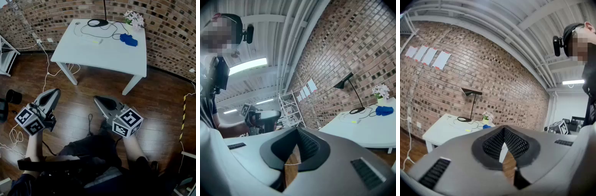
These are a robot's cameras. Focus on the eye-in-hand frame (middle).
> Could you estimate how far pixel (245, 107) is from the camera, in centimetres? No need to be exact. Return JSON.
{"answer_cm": 20}
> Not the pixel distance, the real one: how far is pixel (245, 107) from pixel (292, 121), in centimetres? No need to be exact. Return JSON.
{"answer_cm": 228}
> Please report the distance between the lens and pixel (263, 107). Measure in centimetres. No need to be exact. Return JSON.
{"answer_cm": 383}
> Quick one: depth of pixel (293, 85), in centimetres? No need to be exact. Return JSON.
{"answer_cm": 232}
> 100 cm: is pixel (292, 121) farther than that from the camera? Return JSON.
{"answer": true}
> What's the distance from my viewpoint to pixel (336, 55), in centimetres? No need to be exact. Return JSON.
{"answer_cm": 64}
